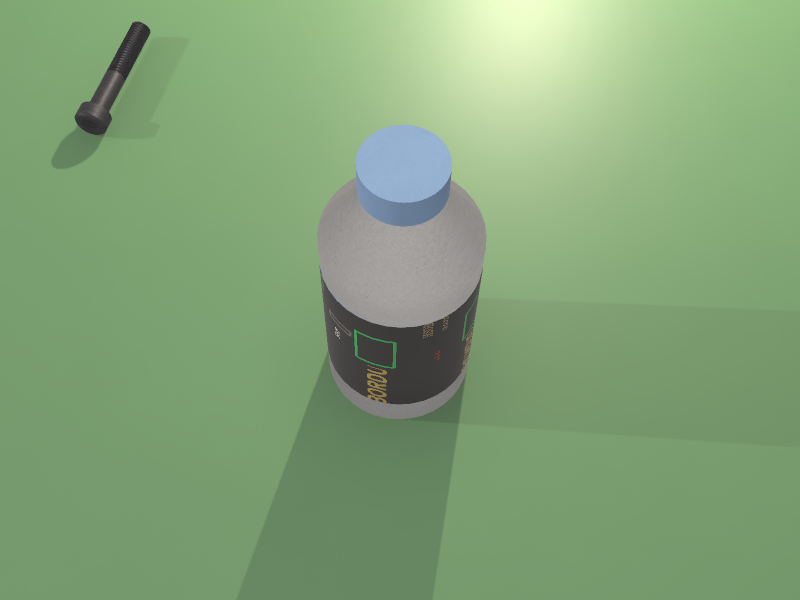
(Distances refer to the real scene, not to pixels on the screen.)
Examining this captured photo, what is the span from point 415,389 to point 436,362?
2.0cm

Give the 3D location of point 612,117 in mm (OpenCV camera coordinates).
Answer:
(102, -88, 508)

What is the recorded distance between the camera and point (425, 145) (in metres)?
0.331

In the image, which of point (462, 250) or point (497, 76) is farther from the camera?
point (497, 76)

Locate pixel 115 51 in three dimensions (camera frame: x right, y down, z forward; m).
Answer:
(-0.141, -0.123, 0.525)

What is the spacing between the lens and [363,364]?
39.3cm

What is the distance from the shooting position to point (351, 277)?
349mm

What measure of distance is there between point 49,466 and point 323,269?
147 mm

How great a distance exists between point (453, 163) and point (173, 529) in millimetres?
208

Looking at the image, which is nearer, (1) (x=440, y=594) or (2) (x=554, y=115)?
(1) (x=440, y=594)

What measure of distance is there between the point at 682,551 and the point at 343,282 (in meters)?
0.171

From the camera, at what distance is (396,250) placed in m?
0.338

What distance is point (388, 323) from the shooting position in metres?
0.359

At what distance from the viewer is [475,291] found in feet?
1.218

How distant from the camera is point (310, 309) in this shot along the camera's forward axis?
1.490ft

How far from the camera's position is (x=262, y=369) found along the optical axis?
440 millimetres

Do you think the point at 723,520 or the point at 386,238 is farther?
the point at 723,520
